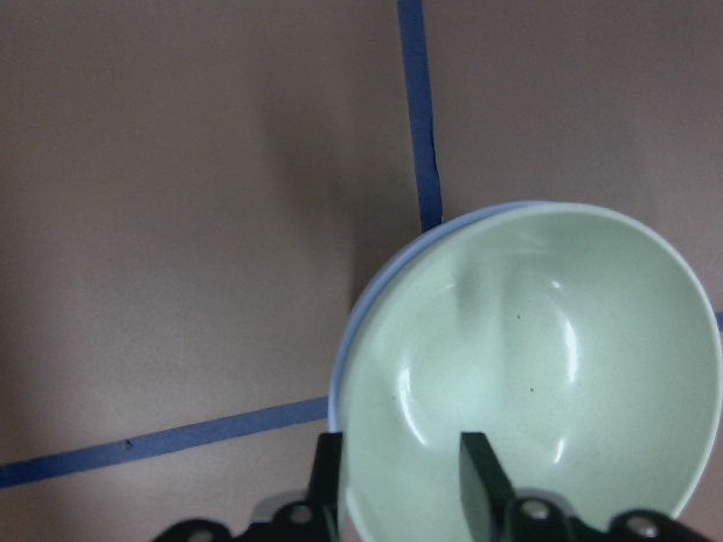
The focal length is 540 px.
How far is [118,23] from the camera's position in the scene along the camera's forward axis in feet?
0.641

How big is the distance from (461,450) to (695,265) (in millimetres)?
174

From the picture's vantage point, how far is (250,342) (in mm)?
224

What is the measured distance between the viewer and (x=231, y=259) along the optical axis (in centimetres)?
21.7

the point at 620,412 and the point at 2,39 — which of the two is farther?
the point at 620,412

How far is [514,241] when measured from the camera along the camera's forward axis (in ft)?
0.676

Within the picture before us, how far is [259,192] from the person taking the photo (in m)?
0.214

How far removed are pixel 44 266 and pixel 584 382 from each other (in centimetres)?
22.0

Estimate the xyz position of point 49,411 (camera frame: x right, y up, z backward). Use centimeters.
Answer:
(-12.3, -5.6, -21.5)

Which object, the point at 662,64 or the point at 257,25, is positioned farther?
the point at 662,64

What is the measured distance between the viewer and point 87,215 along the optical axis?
0.204 m

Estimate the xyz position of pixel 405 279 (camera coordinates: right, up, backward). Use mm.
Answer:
(15, -3, -181)

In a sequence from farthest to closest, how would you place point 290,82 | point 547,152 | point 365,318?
point 547,152 → point 290,82 → point 365,318

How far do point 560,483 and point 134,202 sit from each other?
200 mm

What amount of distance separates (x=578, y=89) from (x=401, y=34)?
0.263 ft

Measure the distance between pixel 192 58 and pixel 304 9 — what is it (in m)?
0.046

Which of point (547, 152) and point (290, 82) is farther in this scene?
point (547, 152)

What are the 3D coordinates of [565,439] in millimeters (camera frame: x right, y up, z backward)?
(86, -71, -228)

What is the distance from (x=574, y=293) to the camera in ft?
0.722

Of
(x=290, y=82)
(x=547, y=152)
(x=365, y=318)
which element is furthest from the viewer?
(x=547, y=152)

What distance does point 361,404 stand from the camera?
0.658 ft

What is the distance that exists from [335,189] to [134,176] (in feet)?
0.251

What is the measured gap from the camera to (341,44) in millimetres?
210
